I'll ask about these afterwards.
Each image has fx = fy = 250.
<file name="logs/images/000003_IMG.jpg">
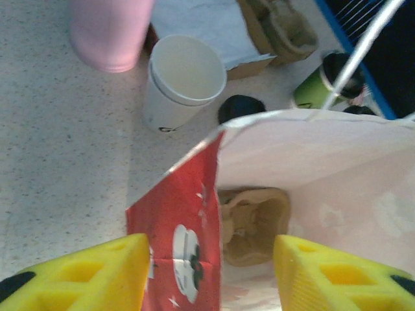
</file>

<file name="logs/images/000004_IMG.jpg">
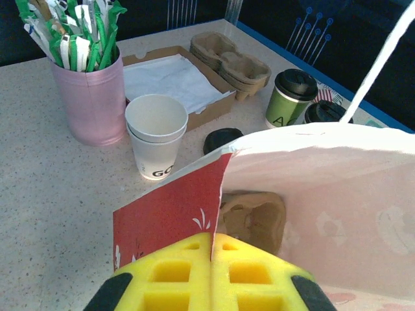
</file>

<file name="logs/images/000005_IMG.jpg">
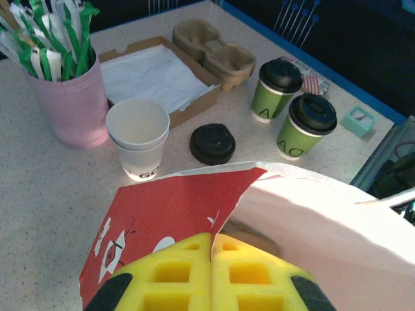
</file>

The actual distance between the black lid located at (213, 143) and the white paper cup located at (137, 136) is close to 14 cm.
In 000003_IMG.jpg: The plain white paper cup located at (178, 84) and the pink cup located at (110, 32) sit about 10 cm from each other.
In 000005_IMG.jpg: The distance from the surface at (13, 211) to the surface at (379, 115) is 82 cm.
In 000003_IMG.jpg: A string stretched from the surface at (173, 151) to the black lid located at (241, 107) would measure 14 cm.
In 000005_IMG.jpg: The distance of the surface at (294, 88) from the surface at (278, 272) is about 47 cm.
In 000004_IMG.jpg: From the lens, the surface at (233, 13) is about 92 cm away.
